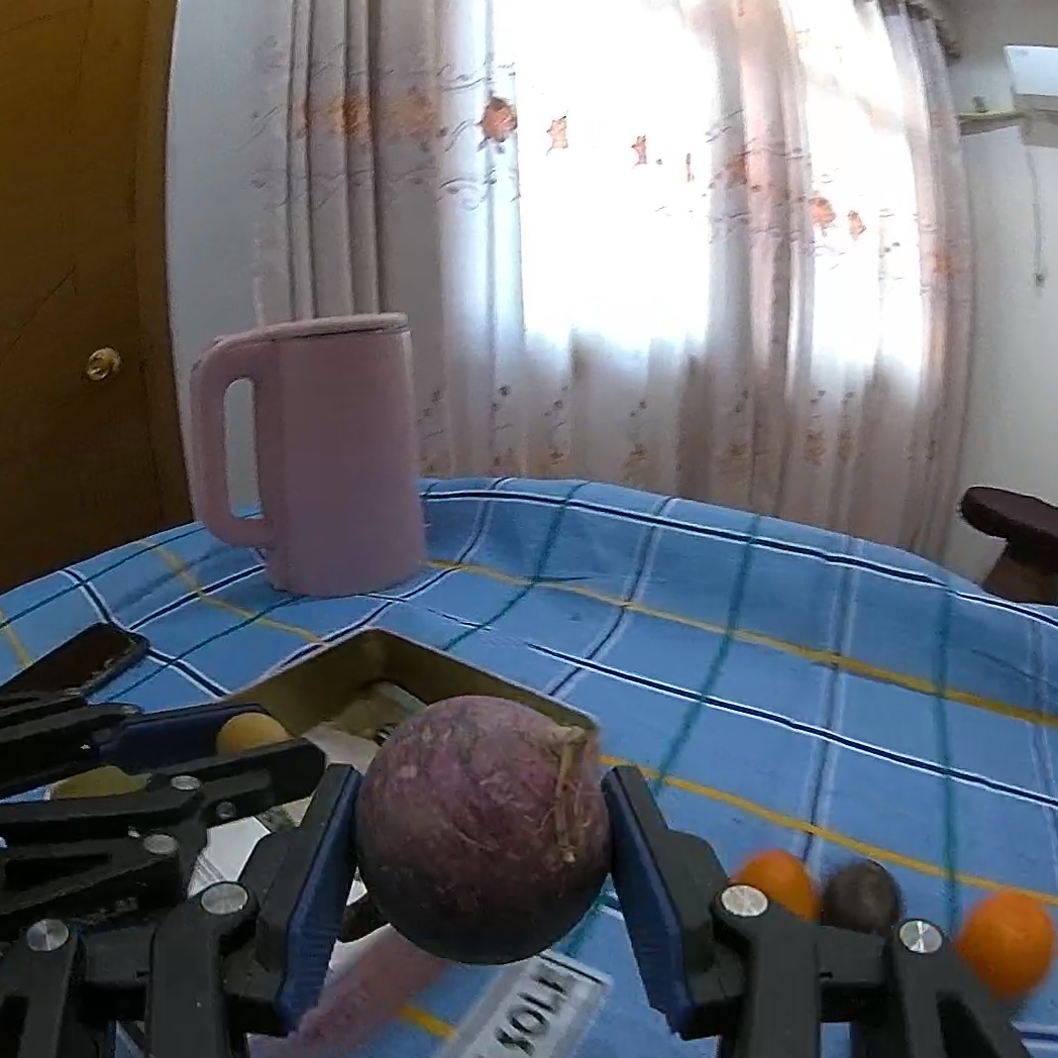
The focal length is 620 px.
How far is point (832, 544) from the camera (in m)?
0.40
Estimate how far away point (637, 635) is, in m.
0.41
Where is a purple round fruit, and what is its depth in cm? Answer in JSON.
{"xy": [480, 819], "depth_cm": 8.9}
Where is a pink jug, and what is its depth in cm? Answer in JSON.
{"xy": [333, 405], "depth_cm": 42.4}
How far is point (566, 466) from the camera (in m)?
1.27
